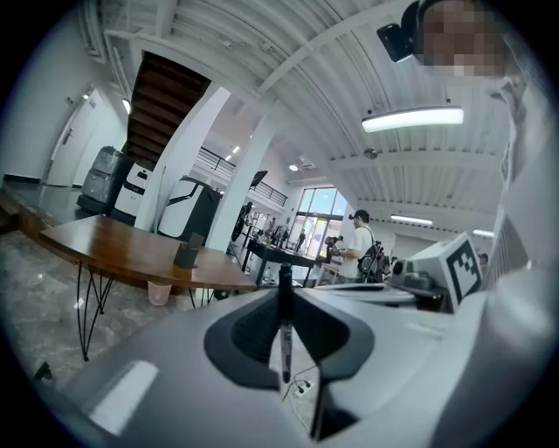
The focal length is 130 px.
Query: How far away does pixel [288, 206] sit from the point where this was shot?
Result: Seen from the camera, pixel [288, 206] lies at a depth of 8408 mm.
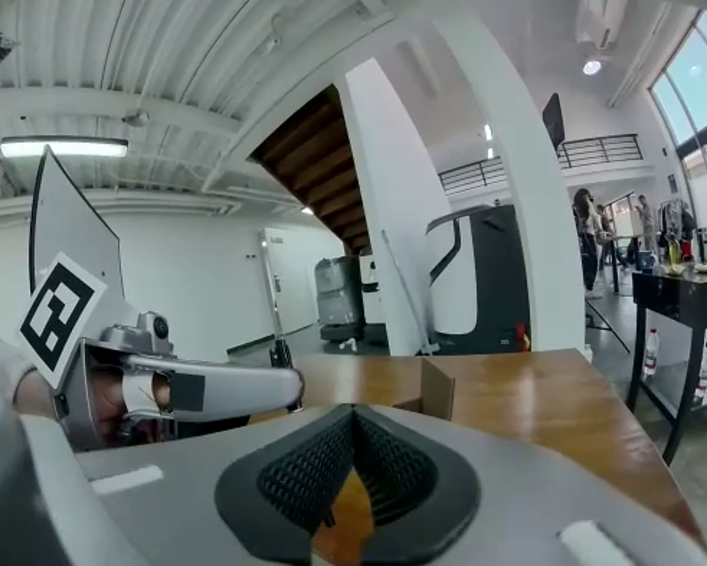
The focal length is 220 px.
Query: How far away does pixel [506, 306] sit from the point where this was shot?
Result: Seen from the camera, pixel [506, 306] lies at a depth of 1128 mm.
